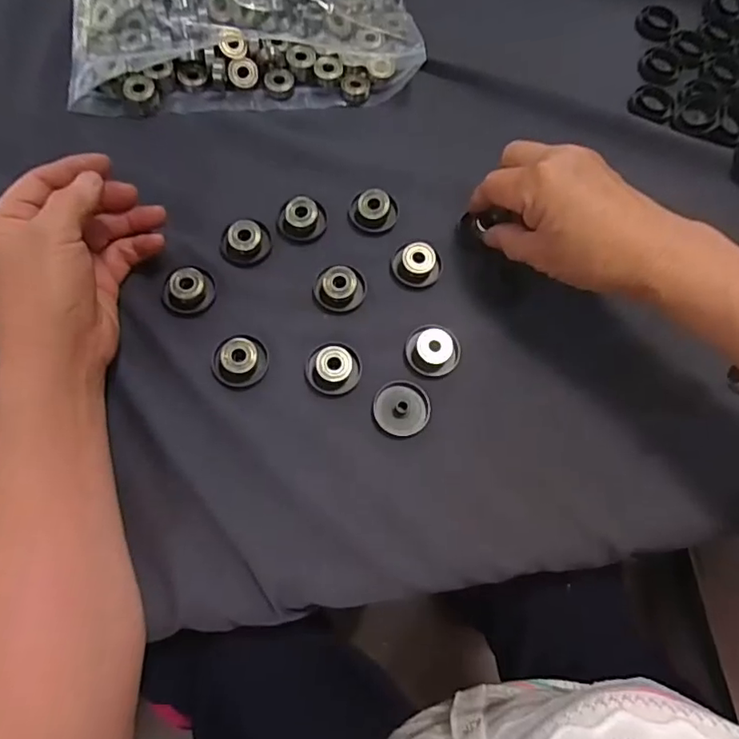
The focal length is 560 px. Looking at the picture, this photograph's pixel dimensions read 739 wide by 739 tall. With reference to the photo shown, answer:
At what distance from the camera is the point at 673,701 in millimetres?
249

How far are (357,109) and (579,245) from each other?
21.4 centimetres

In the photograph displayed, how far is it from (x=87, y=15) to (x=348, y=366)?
326mm

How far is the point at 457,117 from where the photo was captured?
1.393ft

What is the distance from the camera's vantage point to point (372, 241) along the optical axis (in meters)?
0.382

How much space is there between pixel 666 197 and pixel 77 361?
1.345ft

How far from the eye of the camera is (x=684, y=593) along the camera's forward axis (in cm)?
80.2

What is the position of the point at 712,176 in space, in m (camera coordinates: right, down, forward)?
(0.253, -0.142, 0.416)

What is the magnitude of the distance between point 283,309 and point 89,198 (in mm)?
124

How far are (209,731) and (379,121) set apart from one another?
16.76 inches

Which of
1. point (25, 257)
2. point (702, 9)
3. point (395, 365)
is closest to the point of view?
point (25, 257)

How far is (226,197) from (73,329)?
15.1cm

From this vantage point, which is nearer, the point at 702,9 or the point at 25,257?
the point at 25,257

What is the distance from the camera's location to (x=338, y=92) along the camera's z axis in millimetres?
422

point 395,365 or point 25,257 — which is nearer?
point 25,257

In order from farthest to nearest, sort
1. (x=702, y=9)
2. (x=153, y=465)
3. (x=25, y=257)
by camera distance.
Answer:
1. (x=702, y=9)
2. (x=153, y=465)
3. (x=25, y=257)

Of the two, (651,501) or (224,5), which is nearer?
(651,501)

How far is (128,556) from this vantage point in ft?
0.948

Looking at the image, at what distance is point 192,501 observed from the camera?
0.312 meters

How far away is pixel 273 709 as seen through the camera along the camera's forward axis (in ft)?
1.169

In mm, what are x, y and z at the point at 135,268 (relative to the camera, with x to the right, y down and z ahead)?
(-149, -65, 359)

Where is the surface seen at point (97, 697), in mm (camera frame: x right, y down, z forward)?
(-121, 145, 250)

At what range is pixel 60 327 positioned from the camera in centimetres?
28.2
